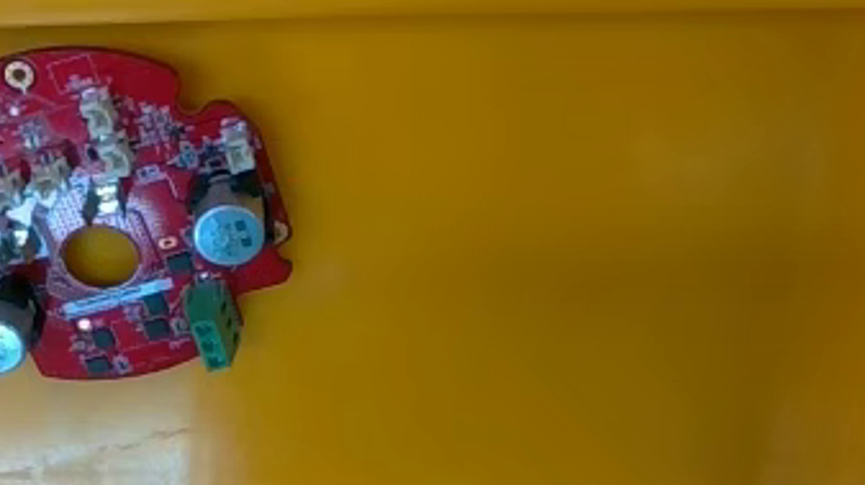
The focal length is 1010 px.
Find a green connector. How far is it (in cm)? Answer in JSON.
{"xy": [211, 314], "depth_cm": 23.8}
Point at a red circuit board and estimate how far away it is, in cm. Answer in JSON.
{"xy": [19, 121], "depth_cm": 22.4}
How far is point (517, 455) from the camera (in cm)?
27.2
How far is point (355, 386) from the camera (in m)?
0.264
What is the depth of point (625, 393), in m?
0.265
